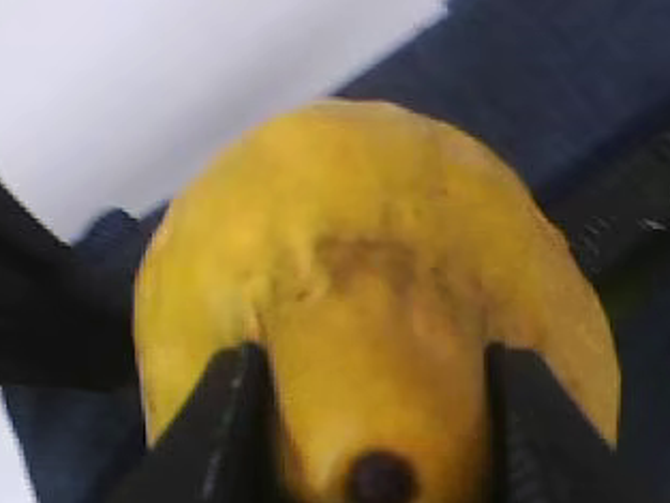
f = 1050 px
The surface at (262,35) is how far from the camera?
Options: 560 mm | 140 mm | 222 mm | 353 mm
560 mm

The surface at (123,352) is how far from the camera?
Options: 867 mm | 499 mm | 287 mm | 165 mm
287 mm

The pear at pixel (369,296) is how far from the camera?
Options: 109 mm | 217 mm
109 mm

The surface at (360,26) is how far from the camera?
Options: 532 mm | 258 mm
532 mm

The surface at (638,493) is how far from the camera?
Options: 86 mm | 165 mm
86 mm

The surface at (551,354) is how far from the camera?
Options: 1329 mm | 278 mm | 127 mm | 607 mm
127 mm

